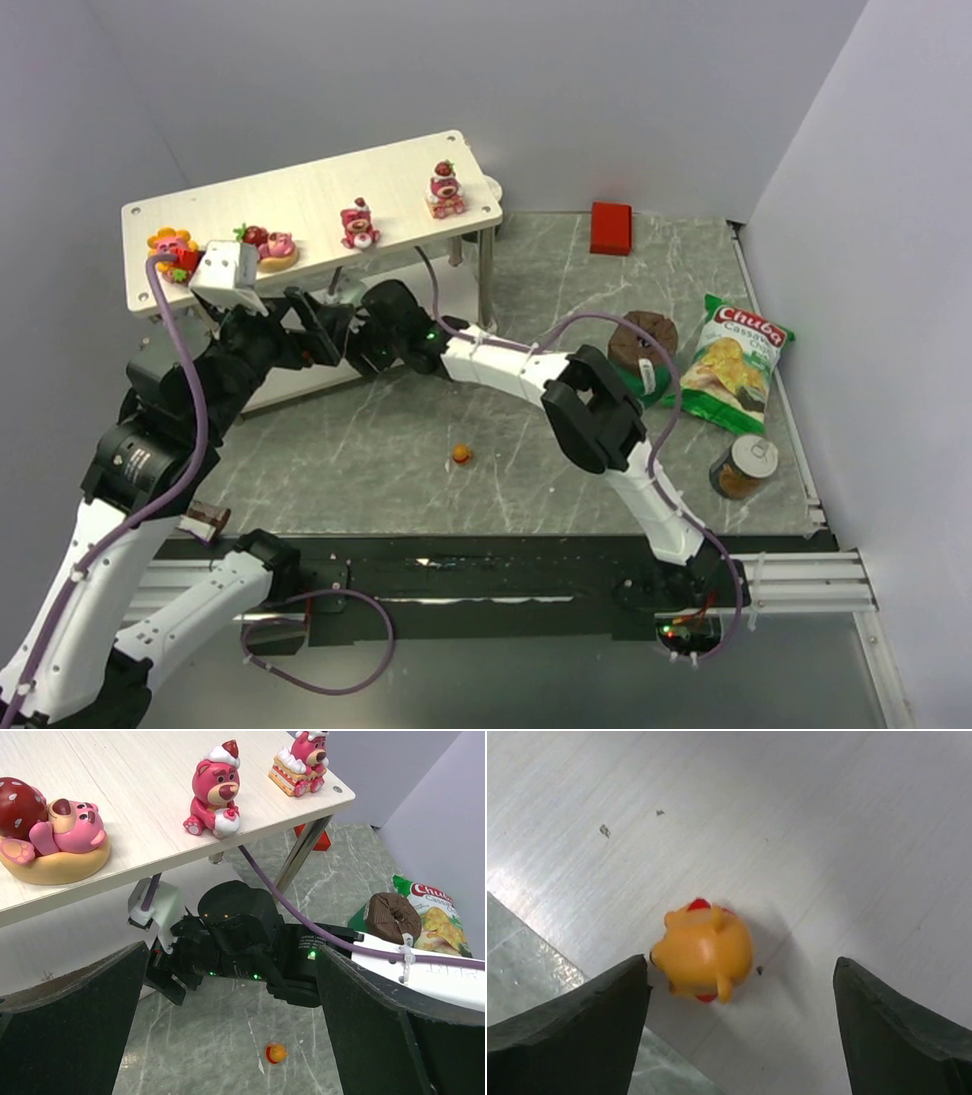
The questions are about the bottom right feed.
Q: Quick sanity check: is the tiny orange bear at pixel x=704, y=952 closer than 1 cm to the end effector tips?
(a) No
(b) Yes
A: a
